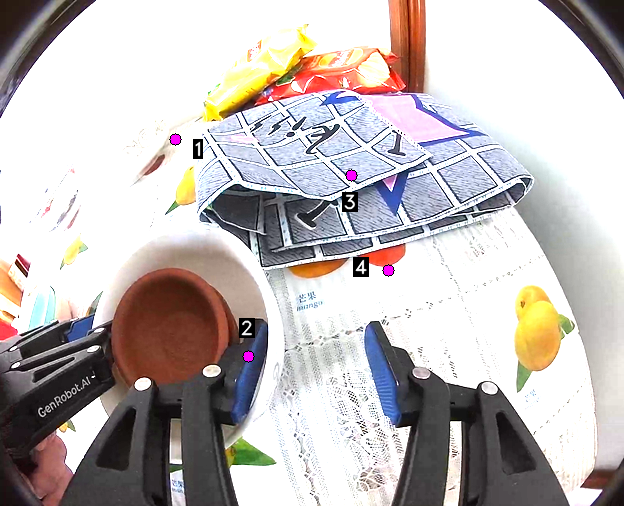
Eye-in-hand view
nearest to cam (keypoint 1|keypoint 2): keypoint 2
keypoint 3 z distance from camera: 16 centimetres
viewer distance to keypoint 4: 15 centimetres
